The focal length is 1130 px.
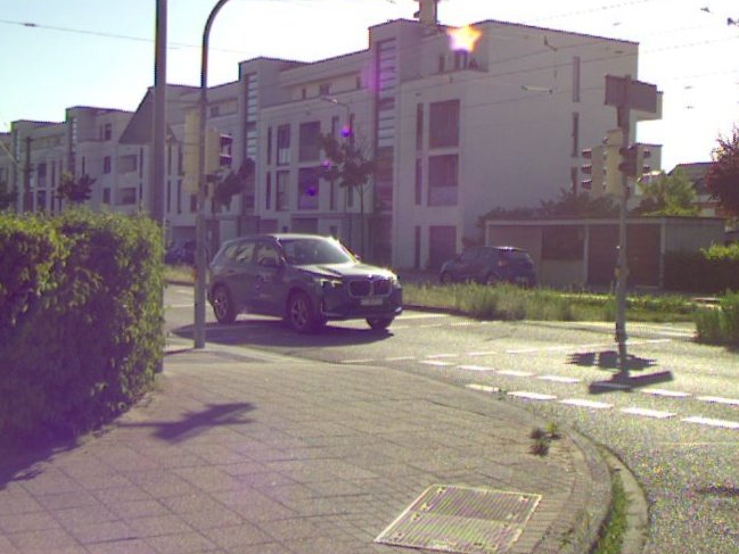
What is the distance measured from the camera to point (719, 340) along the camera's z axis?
16596mm

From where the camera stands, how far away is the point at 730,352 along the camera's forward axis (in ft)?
49.0

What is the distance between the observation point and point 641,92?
6412 centimetres

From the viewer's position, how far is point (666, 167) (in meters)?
80.6

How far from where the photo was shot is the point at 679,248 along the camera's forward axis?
40865 millimetres

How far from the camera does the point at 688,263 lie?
40.6 metres

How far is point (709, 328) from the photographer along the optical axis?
1808 cm

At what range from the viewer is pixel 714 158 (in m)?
47.3

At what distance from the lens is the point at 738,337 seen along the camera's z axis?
16960 millimetres
